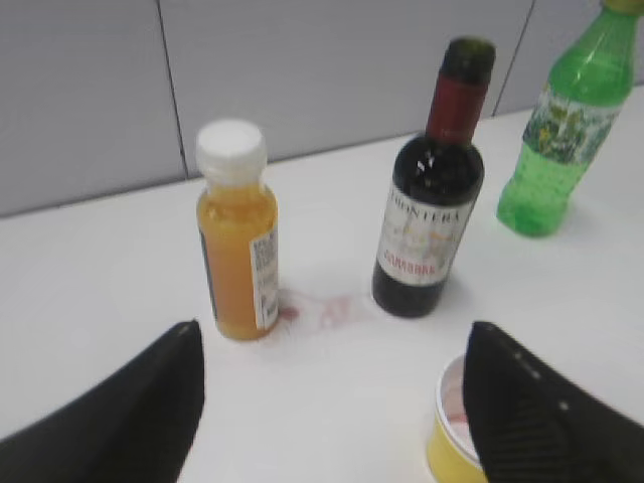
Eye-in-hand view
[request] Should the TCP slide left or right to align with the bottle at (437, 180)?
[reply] Right.
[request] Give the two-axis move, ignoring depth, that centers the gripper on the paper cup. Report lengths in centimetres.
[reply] Right 6.6 centimetres / down 13.9 centimetres.
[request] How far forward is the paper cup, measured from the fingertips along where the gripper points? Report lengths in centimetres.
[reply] 10.7 centimetres.
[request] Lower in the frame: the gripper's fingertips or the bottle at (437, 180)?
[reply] The gripper's fingertips.
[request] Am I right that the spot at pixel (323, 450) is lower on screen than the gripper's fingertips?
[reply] Yes.
